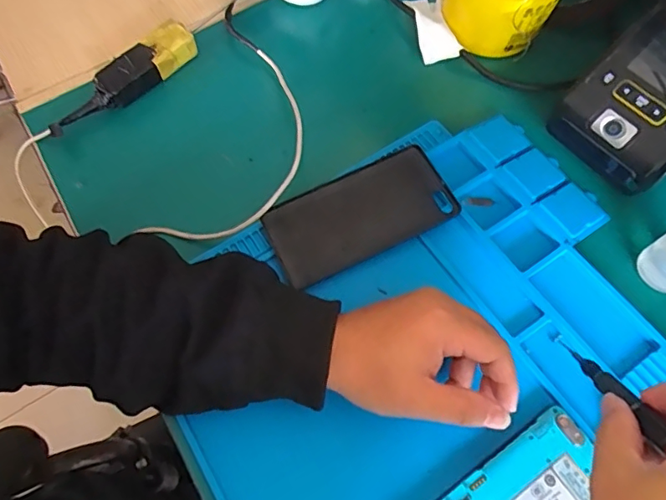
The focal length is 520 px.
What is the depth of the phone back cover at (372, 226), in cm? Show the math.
Endpoints: (276, 254), (441, 176)
Actual size: about 14.3 cm
Apparent size = sqrt((441 - 276)^2 + (254 - 176)^2) = 183 px
Distance from the camera = focal length * actual size / apparent size = 520 * 14.3 / 183 = 40.6 cm
